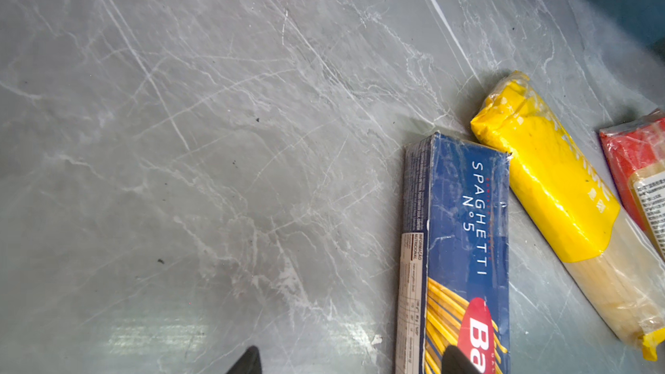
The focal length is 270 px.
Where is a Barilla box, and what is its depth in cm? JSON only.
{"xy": [453, 255], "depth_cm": 16.0}
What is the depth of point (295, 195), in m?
0.17
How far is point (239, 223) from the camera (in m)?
0.15
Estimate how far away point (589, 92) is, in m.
0.28
